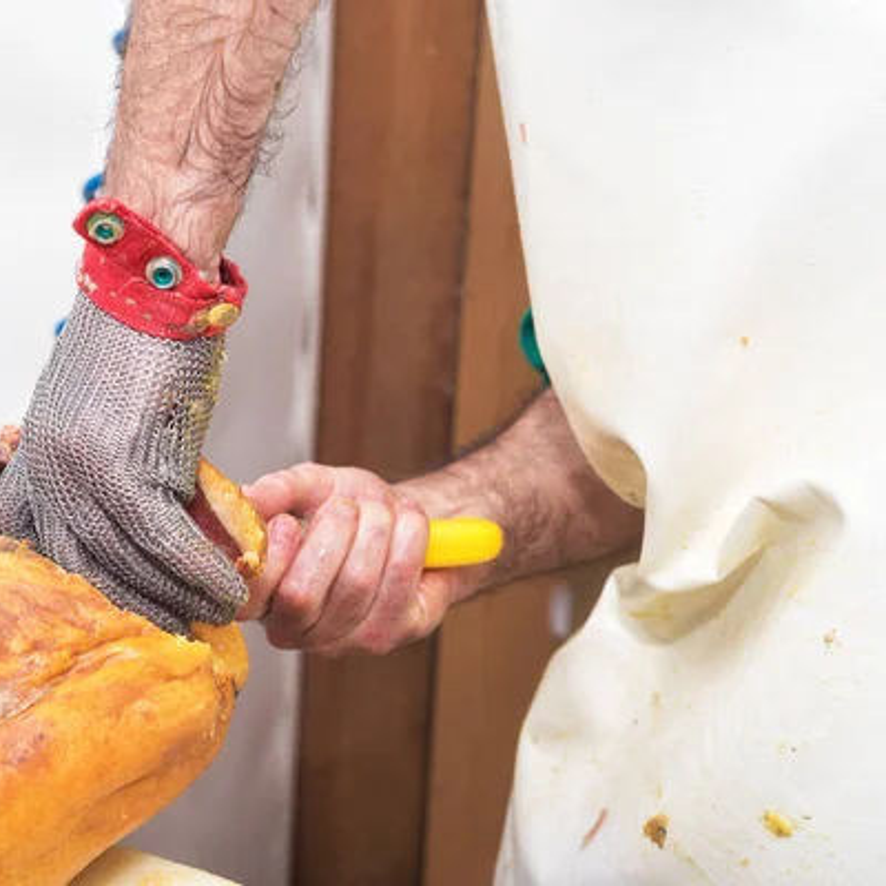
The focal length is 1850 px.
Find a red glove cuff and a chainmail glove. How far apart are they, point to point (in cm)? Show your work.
Red glove cuff: pixel (151, 277), depth ≈ 86.4 cm
Chainmail glove: pixel (127, 437), depth ≈ 85.5 cm
Gap across the image ≈ 7.5 cm
Depth gap = 86.4 - 85.5 = 0.9 cm
Total distance = √(gap across the image² + depth gap²) = √(7.5² + 0.9²) = 7.6 cm
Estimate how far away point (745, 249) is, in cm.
88.5
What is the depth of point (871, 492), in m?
0.84
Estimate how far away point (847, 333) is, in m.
0.86
